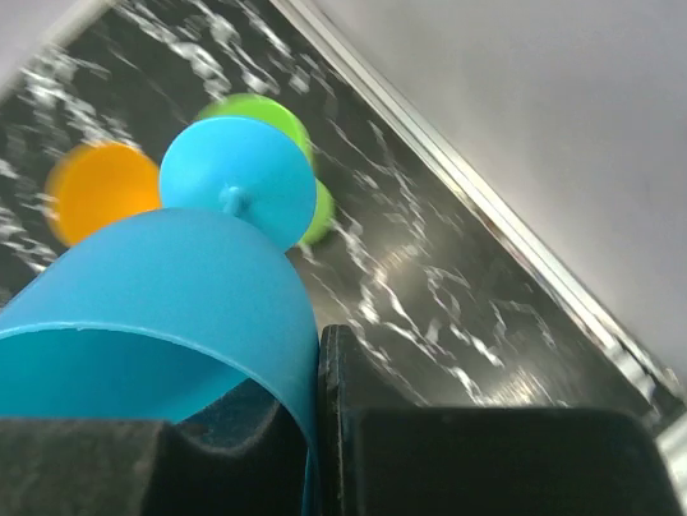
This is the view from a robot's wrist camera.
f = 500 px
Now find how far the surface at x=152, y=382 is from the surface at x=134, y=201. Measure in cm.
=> 27.2 cm
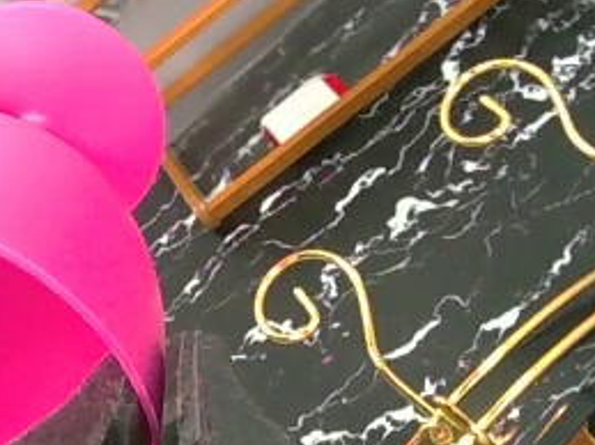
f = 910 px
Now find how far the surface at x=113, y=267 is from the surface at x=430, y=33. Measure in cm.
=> 69.5 cm
